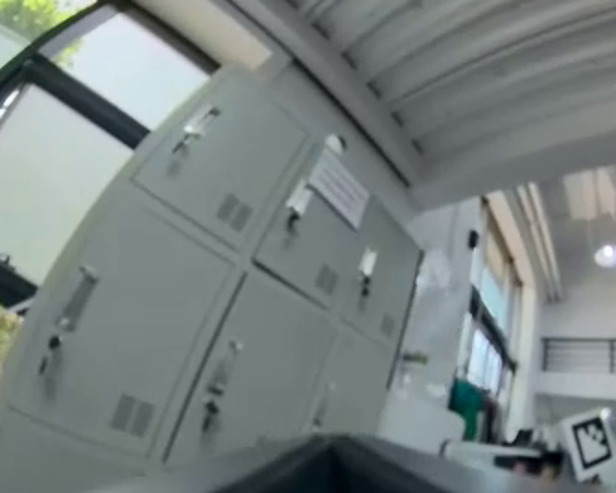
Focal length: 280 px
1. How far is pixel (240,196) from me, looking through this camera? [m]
0.631m.
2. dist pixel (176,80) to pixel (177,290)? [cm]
141.4cm.
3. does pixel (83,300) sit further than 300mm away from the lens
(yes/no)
Yes.
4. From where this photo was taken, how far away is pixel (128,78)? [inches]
48.4in.
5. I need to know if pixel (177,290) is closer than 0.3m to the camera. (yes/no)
No.
